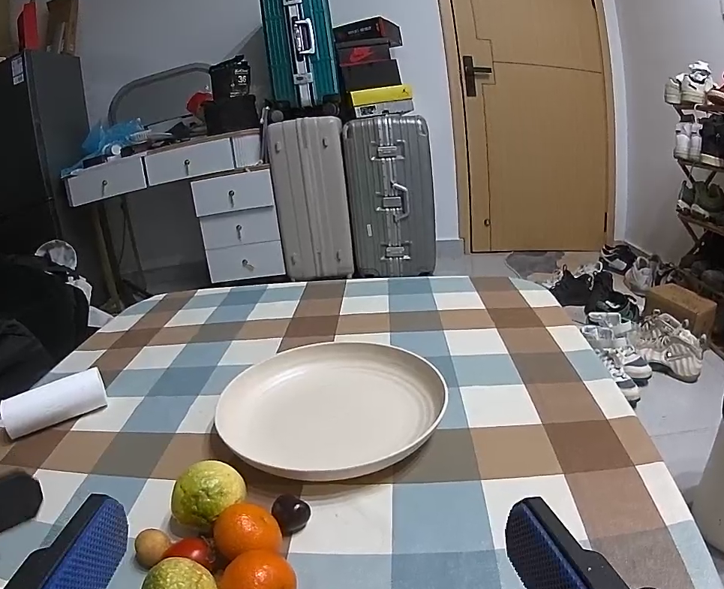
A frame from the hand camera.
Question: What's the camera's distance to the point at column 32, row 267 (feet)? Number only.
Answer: 2.8

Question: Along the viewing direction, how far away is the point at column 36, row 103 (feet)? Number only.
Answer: 5.5

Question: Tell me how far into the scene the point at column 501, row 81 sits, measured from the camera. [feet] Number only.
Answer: 7.1

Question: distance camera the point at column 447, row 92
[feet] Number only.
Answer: 7.2

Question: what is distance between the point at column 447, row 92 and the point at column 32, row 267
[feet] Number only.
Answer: 6.7

